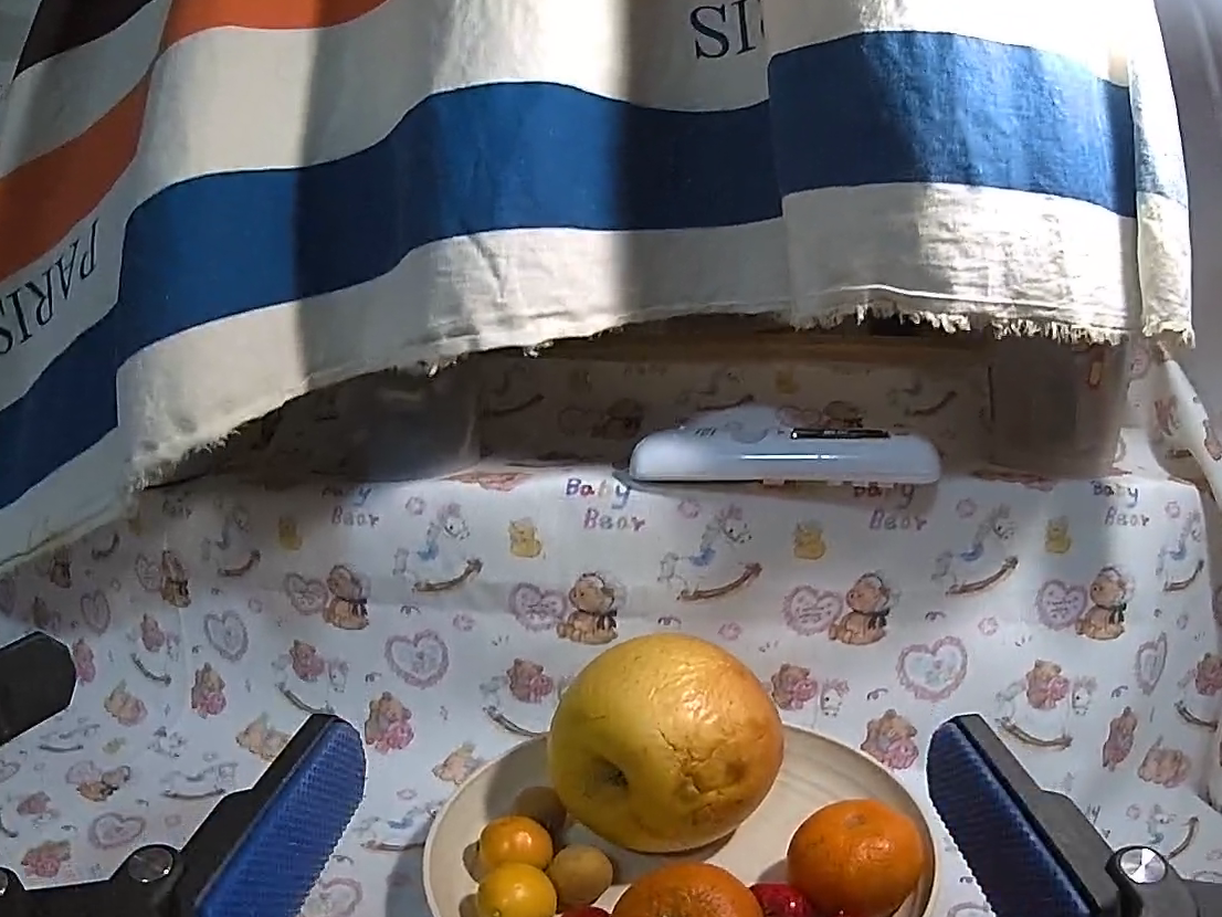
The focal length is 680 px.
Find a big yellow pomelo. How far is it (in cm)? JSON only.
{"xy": [663, 740], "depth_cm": 22.5}
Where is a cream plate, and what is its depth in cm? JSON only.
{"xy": [813, 767], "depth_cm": 29.5}
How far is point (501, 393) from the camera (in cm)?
42.8
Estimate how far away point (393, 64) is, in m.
0.23
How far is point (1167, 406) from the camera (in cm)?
30.4
